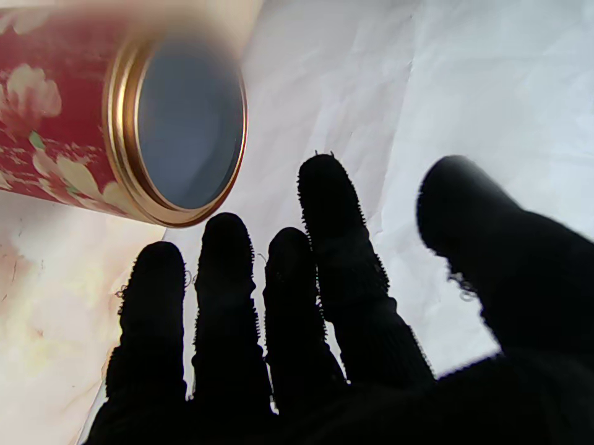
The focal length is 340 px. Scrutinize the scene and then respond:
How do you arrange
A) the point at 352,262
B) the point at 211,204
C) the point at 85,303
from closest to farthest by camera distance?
the point at 352,262 < the point at 211,204 < the point at 85,303

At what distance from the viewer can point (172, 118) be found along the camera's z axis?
0.456 ft

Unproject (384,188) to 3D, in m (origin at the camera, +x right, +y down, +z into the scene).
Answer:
(0.088, -0.035, 0.343)

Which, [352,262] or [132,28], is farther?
[132,28]

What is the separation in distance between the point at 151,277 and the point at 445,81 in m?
0.406

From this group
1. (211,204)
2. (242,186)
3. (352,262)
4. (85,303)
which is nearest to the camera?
(352,262)

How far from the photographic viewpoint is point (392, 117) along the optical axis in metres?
0.386

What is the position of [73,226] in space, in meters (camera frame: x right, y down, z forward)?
(-0.201, 0.003, 0.299)

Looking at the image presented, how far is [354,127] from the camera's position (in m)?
0.394

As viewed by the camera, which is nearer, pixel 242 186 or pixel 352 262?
pixel 352 262

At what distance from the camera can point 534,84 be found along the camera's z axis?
37.1 cm

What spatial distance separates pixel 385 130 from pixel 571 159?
17.7cm

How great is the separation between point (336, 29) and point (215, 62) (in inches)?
16.20

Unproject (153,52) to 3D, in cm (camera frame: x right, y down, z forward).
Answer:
(-5.4, -6.3, 12.3)

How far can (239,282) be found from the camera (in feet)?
0.377

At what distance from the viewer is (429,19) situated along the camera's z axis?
0.450 metres

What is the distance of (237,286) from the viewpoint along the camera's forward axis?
114mm

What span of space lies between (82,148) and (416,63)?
1.356ft

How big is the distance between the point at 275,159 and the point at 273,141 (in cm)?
3.0

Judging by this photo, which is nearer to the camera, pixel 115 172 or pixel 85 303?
pixel 115 172

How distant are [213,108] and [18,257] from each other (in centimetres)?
21.8

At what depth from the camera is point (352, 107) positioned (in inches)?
16.19

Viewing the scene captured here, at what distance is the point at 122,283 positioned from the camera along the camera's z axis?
0.364m
